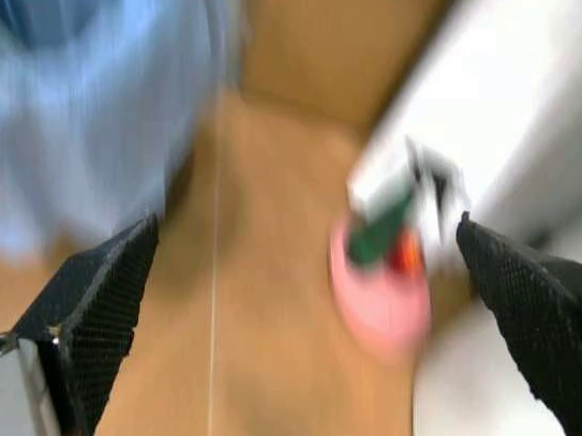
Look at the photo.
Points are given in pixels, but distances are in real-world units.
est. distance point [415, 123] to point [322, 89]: 9.3 inches
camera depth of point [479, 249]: 4.3 inches
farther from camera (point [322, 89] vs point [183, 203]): point [322, 89]
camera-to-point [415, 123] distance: 24.6 inches
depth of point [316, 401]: 20.7 inches
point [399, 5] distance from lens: 26.6 inches
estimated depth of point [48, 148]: 8.0 inches
